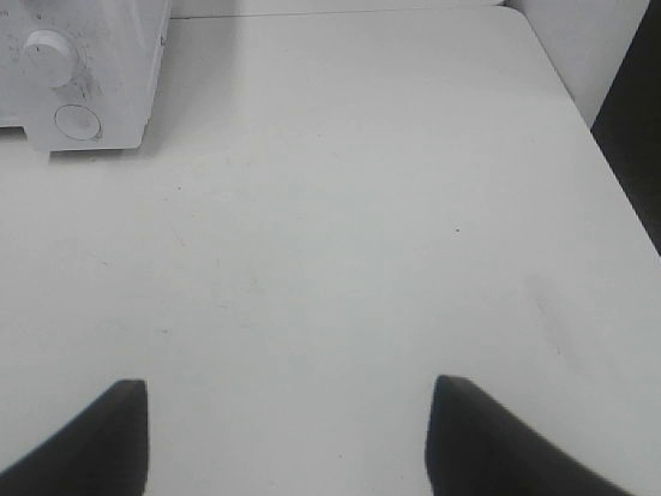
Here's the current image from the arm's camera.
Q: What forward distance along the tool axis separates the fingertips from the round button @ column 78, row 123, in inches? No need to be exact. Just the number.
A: 16
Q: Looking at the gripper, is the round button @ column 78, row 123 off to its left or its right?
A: left
